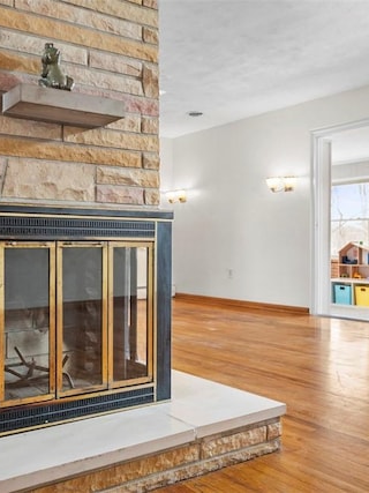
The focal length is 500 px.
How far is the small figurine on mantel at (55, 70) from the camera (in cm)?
178.1
